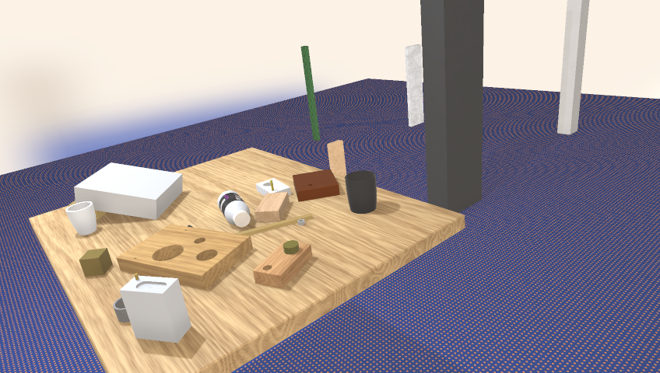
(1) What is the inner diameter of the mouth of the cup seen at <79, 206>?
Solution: about 4.2 centimeters
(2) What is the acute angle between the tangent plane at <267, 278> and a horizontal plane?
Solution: about 90°
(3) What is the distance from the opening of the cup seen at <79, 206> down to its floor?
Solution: about 5.1 centimeters
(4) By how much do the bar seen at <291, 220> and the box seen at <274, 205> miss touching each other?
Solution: about 1.3 centimeters
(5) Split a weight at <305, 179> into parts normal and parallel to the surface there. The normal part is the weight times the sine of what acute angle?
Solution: about 90°
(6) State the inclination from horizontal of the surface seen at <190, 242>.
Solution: about 1°
